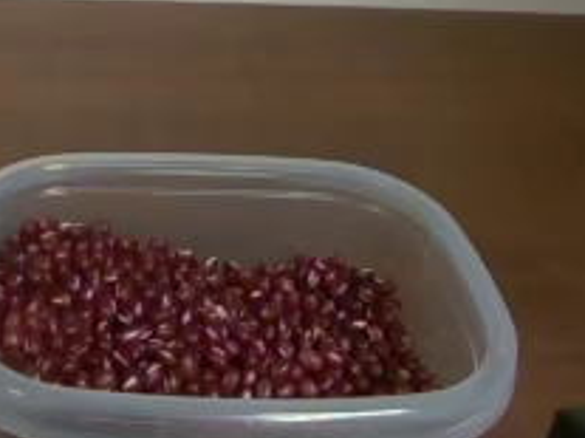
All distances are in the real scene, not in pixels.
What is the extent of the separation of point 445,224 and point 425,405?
78mm

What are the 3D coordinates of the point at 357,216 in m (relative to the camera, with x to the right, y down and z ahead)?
(0.021, -0.001, 0.327)

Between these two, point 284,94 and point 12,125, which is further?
point 284,94

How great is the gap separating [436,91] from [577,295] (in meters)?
0.18

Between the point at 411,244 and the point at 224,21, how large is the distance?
325 millimetres

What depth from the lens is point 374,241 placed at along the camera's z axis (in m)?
0.33

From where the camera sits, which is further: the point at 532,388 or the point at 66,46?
the point at 66,46

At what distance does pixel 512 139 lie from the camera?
1.722 feet

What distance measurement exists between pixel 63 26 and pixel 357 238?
1.023ft

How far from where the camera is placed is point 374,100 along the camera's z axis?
0.54 metres

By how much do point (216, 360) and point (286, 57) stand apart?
0.31 m

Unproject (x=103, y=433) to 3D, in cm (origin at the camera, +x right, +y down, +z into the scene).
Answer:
(-4.7, 5.3, 22.8)

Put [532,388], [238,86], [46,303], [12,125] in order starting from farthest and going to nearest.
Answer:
[238,86] > [12,125] > [532,388] > [46,303]

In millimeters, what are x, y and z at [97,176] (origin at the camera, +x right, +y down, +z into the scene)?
(-66, -14, 309)

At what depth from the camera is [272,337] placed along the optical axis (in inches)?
12.02

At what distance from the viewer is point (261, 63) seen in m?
0.56

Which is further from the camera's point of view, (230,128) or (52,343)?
(230,128)

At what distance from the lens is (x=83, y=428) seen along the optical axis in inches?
8.93

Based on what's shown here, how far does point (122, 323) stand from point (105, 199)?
0.154ft

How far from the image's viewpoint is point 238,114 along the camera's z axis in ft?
1.66

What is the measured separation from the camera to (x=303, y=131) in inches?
19.73

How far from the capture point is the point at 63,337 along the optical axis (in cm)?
27.4

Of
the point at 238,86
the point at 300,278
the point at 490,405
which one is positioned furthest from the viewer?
the point at 238,86
